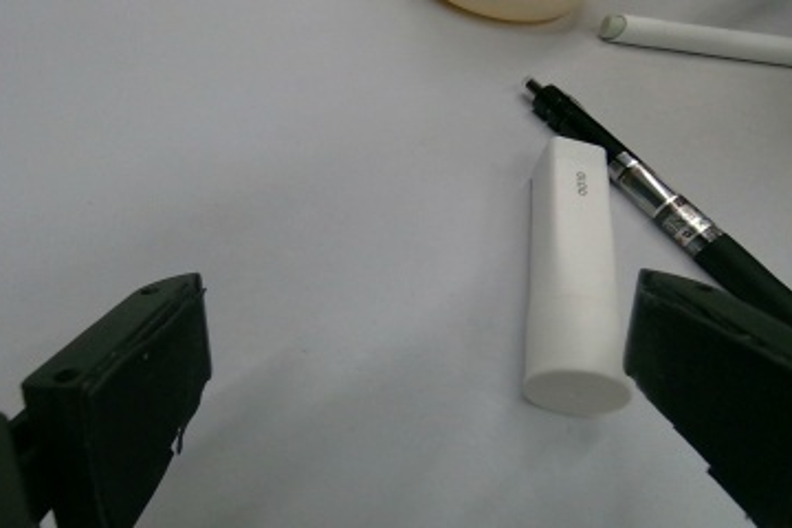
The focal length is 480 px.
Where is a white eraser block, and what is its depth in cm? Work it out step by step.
Pixel: (570, 289)
Opposite edges: (529, 276), (614, 276)
Size in pixels = 614 - 529 = 85 px
True size ≈ 2.2 cm
Depth = focal length * true size / size in pixels = 480 * 2.2 / 85 = 12.4 cm
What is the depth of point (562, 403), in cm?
12.2
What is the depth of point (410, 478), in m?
0.113
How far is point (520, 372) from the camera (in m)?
0.132
